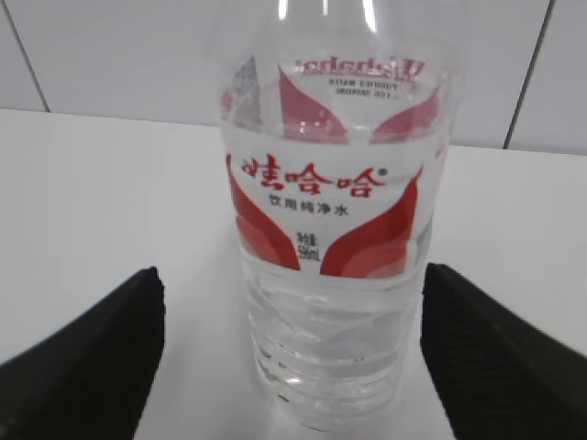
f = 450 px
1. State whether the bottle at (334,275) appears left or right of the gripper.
Right
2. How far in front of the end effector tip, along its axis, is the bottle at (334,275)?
~0.9 centimeters
